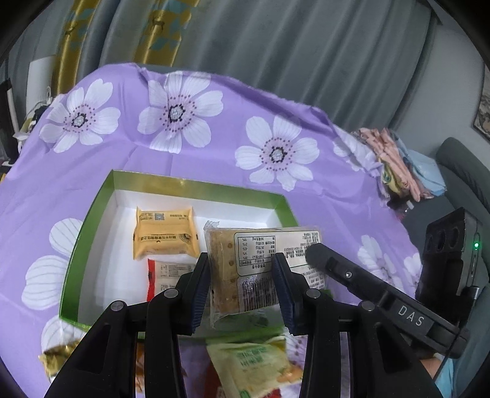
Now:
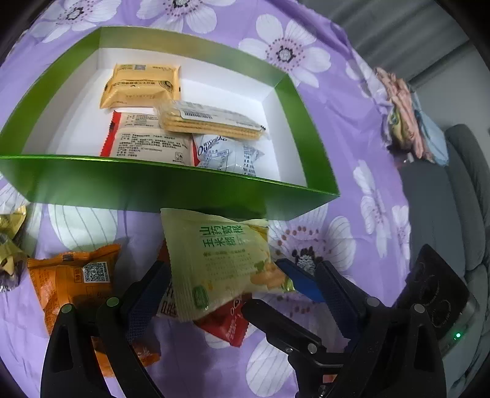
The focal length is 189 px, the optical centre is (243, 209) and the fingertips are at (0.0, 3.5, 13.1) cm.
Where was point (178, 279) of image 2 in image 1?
[228, 387]
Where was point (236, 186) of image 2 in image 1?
[259, 329]
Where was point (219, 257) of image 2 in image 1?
[253, 371]
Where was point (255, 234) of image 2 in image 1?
[276, 349]
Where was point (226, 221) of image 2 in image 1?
[253, 345]
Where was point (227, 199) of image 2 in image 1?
[253, 334]
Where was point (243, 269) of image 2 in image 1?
[270, 376]
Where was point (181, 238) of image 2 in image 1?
[224, 362]
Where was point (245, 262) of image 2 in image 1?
[271, 371]
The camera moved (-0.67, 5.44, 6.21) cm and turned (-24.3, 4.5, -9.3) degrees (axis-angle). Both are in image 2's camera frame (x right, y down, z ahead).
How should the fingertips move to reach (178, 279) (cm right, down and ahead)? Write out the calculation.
Same point in image 1: (228, 387)
Lens distortion: too large to triangulate
Depth: about 11.1 cm
Right of the camera: about -4.2 cm
Down from the camera: about 4.6 cm
Offset = (right, down, depth) - fingertips = (-4.2, 4.6, 11.1) - (0.0, 3.5, 13.1) = (-4.2, 1.1, -2.0) cm
Between the fingers? maybe
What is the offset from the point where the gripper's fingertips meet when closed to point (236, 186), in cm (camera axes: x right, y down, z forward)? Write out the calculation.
Same point in image 1: (259, 329)
Lens distortion: too large to triangulate
Depth: about 11.1 cm
Right of the camera = (x - centre x) * depth / focal length = (236 - 243) * 11.1 / 189 = -0.4 cm
Down from the camera = (y - centre y) * depth / focal length = (186 - 209) * 11.1 / 189 = -1.4 cm
Offset = (right, down, depth) - fingertips = (-0.4, -1.4, 11.1) - (0.0, 3.5, 13.1) = (-0.4, -4.9, -2.0) cm
Between the fingers? no
